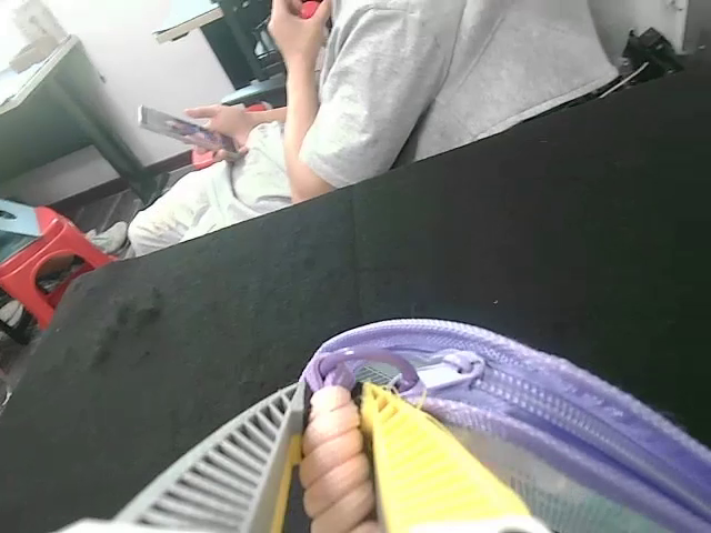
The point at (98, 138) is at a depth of 2.59 m.
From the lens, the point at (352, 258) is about 0.48 m away.
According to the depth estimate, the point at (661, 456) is 0.13 m from the camera.
